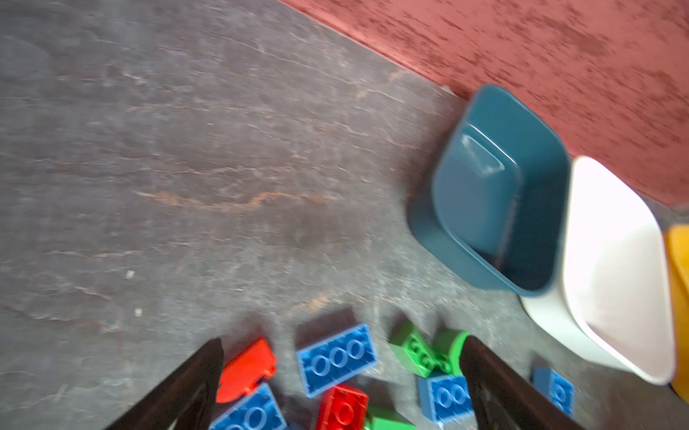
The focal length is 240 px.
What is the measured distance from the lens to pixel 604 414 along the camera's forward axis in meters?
0.299

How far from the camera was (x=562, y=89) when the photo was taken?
0.382 meters

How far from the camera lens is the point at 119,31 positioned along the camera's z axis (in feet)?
0.840

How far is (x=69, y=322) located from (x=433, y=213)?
0.992 ft

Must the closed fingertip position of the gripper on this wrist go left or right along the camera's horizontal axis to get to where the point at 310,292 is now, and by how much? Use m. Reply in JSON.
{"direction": "left", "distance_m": 0.030}

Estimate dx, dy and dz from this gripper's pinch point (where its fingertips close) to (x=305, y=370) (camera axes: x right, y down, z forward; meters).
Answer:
(-0.029, 0.069, 0.102)

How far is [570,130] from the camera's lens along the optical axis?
44.1 centimetres

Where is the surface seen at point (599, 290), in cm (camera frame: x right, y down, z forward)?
(37.4, 10.5, 35.1)

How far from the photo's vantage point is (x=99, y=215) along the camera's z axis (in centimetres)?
20.1

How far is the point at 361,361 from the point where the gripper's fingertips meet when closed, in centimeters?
13.8

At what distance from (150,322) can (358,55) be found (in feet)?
1.268

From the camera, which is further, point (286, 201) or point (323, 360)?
point (286, 201)

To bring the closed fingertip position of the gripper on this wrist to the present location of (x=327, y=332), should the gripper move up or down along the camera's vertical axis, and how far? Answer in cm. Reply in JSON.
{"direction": "down", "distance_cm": 5.4}

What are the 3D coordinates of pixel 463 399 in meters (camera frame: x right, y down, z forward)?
(0.114, 0.164, 0.229)

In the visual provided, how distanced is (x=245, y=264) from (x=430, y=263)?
20.4cm

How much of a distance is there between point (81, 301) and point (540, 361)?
1.518 ft

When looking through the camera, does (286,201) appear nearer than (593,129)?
Yes

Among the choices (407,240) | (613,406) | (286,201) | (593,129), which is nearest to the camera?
(286,201)

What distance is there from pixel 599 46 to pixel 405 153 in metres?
0.291

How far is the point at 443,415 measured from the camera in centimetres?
22.1

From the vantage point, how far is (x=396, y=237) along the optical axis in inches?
11.14

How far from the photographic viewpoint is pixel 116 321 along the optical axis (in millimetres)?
184

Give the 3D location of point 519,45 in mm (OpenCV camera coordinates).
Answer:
(253, -224, 345)

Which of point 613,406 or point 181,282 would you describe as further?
point 613,406

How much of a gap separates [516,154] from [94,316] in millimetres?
516

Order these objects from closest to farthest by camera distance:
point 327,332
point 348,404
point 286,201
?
point 348,404 → point 327,332 → point 286,201

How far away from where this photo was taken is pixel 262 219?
242 mm
